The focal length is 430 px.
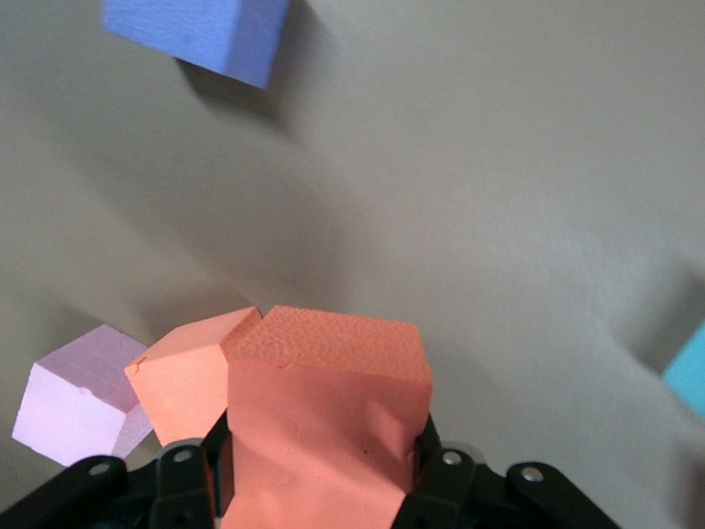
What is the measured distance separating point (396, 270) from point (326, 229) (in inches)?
1.93

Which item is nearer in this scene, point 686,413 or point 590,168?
point 590,168

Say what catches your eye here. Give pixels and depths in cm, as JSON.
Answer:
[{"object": "orange block", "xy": [325, 409], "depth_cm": 12.2}]

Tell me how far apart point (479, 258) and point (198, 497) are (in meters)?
0.20

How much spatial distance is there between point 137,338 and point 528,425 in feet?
0.90

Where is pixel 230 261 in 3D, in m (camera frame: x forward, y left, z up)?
(0.275, 0.081, 0.005)

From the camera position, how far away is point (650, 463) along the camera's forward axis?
0.899 feet

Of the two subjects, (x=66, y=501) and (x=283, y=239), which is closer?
(x=66, y=501)

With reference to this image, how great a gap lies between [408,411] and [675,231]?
0.683 feet

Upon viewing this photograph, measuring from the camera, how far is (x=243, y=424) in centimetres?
12.5

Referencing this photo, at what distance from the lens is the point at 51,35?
0.25m

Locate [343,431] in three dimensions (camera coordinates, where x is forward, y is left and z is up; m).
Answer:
(0.123, 0.004, -0.047)

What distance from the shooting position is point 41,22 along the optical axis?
25.0 centimetres

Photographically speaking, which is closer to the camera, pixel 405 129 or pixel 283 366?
pixel 283 366

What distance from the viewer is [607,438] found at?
273 mm

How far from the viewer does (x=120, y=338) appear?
294 mm

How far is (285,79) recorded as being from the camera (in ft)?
0.79

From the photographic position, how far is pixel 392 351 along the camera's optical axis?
0.465 feet
